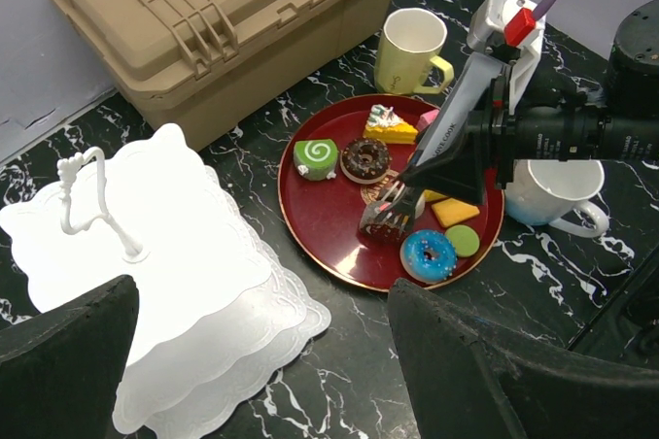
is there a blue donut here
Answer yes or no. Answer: Yes.
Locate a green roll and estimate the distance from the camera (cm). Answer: (316, 157), 57.5 centimetres
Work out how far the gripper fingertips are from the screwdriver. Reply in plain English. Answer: I'd need a view that shows the screwdriver, and this one doesn't.
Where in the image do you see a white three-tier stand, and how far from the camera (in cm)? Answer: (156, 248), 29.8 centimetres
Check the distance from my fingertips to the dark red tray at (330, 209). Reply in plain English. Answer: The gap from the gripper tips to the dark red tray at (330, 209) is around 44.3 centimetres.
